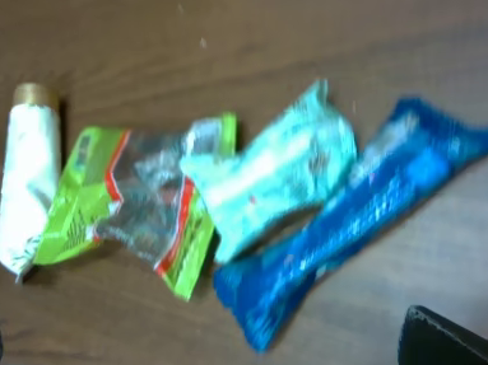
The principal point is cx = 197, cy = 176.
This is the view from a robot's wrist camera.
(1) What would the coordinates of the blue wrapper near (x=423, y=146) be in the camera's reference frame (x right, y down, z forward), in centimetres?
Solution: (12.8, -1.7, 23.3)
